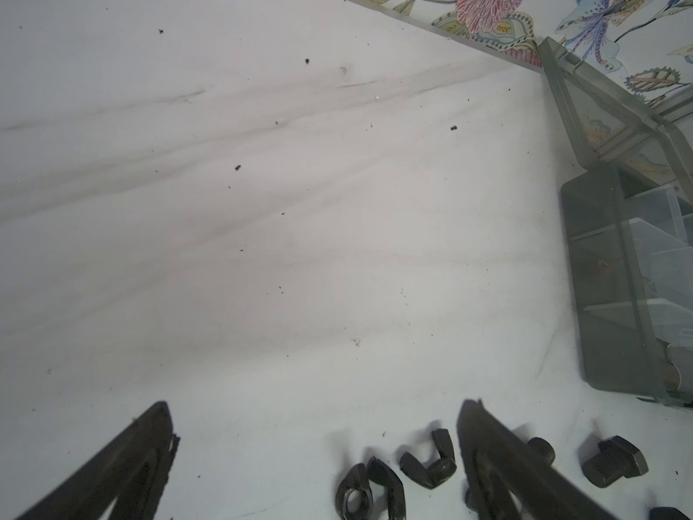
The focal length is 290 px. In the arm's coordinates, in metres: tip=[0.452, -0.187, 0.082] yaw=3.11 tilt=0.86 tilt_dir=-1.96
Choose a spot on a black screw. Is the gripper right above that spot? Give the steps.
Black screw: pixel (615, 459)
Spot straight below the gripper: (269, 394)
Error right in the picture ~ 0.260 m
Error up in the picture ~ -0.052 m
Picture right, in the arm's axes = (cos(yaw), sin(yaw)) = (cos(3.11), sin(3.11)) = (-1.000, 0.032)
Picture up, in the arm's axes = (-sin(yaw), cos(yaw)) = (-0.032, -1.000)
Move = error right * picture right + error up * picture up = 0.260 * (-1.000, 0.032) + (-0.052) * (-0.032, -1.000) = (-0.258, 0.060) m
Target = tip + move = (0.452, -0.187) + (-0.258, 0.060) = (0.194, -0.127) m
Length of the move = sqrt((-0.258)**2 + 0.060**2) = 0.265 m
Lined up (within 0.02 m)? 0.265 >= 0.02, so no
